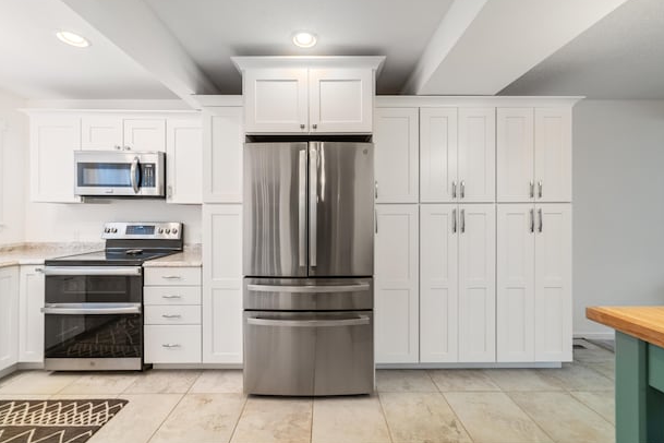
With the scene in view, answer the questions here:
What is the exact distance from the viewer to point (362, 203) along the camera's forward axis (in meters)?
2.36

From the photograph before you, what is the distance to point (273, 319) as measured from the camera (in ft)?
7.67

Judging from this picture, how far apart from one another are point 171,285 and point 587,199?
165 inches

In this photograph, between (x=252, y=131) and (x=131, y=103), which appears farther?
(x=131, y=103)

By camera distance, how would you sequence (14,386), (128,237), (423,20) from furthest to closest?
(128,237)
(14,386)
(423,20)

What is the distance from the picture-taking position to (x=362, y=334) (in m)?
2.36

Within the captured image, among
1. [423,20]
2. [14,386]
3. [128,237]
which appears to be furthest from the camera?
[128,237]

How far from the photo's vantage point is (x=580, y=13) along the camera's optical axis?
1.67 metres

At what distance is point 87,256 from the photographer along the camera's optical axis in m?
2.81

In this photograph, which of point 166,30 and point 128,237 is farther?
point 128,237

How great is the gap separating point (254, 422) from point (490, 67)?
110 inches

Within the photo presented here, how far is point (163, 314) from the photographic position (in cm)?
271

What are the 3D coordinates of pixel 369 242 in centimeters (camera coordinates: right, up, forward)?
(26, -15, 237)

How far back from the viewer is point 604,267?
362 cm

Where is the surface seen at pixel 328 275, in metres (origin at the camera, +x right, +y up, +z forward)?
(-0.02, -0.38, 2.36)

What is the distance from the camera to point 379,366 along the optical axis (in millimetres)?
2861

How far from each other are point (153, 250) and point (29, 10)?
6.75ft

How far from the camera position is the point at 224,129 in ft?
8.86

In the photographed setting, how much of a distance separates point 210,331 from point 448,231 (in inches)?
83.5

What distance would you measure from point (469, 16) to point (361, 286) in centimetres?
172

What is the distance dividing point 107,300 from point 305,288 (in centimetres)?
168

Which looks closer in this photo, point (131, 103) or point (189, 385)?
point (189, 385)

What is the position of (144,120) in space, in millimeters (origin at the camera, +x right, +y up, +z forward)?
(-1749, 940, 3062)
